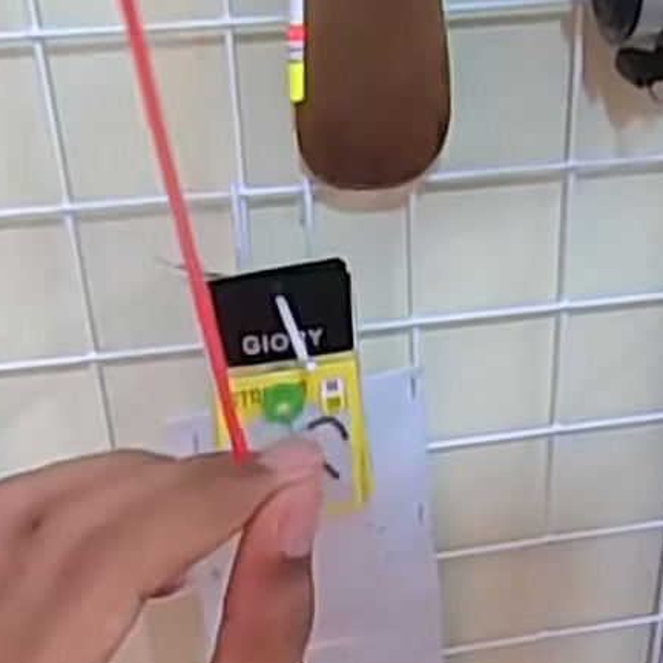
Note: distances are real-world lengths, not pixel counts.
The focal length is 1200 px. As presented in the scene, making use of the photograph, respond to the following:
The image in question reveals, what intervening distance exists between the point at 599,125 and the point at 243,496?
246 mm

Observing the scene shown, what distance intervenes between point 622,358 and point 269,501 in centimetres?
27.4

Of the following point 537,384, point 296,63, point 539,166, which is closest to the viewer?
point 296,63

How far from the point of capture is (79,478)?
274 mm

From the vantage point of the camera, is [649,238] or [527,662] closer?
[649,238]

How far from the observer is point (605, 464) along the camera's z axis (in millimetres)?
511

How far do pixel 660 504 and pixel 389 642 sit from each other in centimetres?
13.5

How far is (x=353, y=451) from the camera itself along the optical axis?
44.1cm

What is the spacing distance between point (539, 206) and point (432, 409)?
0.092m

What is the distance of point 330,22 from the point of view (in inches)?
14.80

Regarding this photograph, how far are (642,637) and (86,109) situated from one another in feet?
1.213

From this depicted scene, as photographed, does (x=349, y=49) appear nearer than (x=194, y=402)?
Yes

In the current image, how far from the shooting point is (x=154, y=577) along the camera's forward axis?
0.776 ft

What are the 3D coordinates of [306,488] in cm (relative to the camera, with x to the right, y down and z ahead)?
(-0.5, 3.2, 24.9)

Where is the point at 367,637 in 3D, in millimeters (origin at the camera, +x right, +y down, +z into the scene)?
(16, 134, 532)

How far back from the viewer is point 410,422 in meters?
0.470

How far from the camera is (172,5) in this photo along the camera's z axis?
0.394 meters

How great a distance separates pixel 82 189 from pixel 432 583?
0.223 meters

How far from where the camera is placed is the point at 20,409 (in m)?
0.463

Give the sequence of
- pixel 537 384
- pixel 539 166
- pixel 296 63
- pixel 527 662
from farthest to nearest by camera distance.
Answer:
pixel 527 662
pixel 537 384
pixel 539 166
pixel 296 63

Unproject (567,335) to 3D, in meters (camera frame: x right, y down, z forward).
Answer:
(0.093, 0.002, 0.469)

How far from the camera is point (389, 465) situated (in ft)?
1.565

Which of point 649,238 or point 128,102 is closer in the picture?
point 128,102
